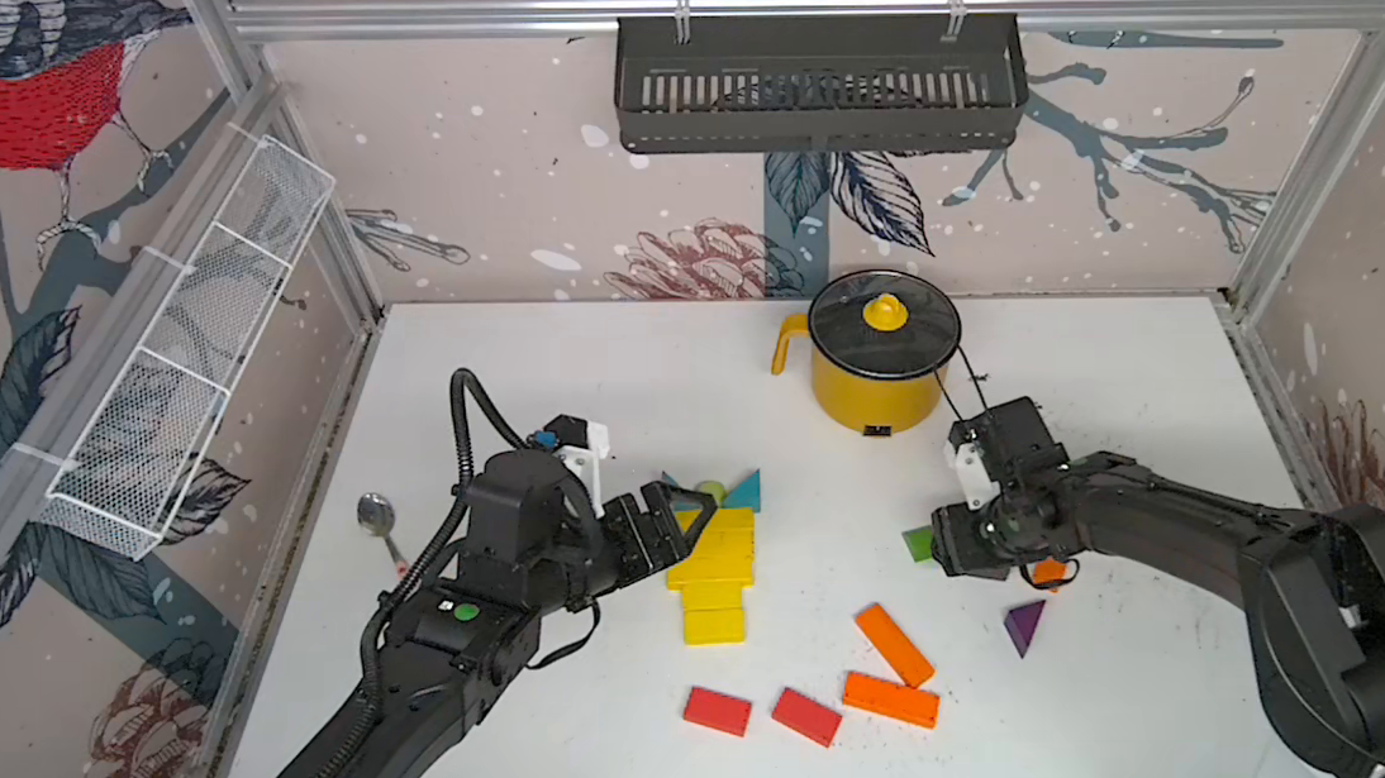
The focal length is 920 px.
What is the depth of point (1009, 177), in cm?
114.4
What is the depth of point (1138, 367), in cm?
115.9
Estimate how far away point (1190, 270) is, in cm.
123.7
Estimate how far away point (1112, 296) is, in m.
1.268
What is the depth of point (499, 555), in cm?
62.2
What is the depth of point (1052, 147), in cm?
109.4
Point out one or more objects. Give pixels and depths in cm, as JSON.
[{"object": "leftmost yellow block", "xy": [703, 628], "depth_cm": 93.6}, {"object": "orange upright block", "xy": [912, 667], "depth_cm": 90.3}, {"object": "orange slanted block", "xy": [904, 702], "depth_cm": 88.1}, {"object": "red square block", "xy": [707, 707], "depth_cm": 88.0}, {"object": "black wire shelf basket", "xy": [755, 100], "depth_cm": 106.9}]
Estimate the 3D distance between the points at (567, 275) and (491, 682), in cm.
73.6
